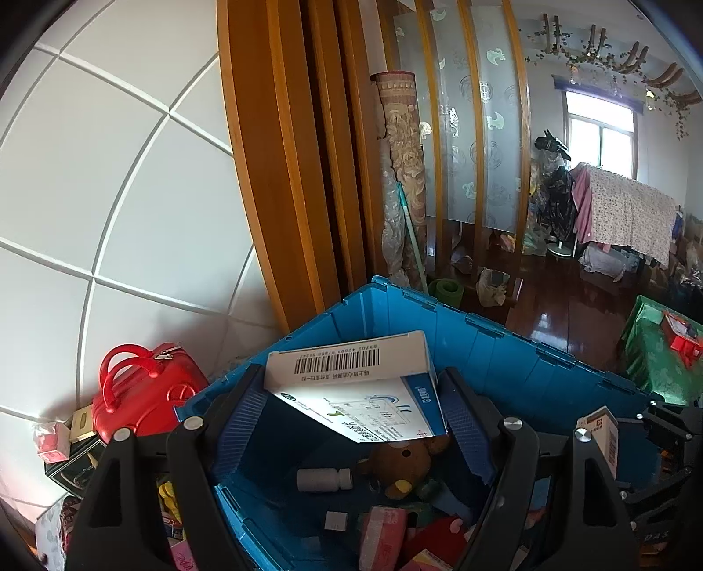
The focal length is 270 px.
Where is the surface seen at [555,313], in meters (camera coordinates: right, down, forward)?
(1.809, 0.138, 1.890)

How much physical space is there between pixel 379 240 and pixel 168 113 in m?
0.827

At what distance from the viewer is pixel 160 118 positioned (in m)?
0.413

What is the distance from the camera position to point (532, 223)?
2696mm

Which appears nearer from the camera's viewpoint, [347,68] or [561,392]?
[561,392]

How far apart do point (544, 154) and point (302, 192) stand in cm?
346.7

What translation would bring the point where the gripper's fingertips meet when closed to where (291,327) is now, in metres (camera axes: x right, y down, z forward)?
(-0.183, 0.056, 0.692)

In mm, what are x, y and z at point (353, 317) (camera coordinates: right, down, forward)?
(3, 36, 487)

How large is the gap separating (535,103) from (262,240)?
3.813 m

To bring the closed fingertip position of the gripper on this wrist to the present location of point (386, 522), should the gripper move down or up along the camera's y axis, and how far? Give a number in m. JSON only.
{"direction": "down", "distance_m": 0.298}

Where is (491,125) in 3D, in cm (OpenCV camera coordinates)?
(63.8, -78.4, 92.6)

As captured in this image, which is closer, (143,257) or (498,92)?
(143,257)

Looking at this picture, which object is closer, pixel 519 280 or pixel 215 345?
pixel 215 345

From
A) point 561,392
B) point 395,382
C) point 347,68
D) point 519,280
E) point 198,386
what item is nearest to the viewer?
point 395,382

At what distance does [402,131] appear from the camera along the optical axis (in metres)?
0.916

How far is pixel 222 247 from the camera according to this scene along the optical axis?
0.682 meters

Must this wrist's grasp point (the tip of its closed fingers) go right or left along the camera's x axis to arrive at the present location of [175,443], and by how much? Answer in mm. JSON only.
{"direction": "left", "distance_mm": 51}

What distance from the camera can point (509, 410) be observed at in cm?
36.4

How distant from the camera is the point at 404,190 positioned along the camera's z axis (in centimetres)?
105.1

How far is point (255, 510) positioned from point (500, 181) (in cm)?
139.1

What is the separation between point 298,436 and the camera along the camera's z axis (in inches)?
18.27

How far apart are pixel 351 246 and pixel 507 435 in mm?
849

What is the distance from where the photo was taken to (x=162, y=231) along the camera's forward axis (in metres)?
0.528

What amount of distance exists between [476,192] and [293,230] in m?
0.891

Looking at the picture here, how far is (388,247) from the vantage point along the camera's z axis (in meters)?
1.039

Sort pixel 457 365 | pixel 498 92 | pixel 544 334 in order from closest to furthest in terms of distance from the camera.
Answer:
pixel 457 365 → pixel 498 92 → pixel 544 334

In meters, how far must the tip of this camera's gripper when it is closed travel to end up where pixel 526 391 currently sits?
0.351
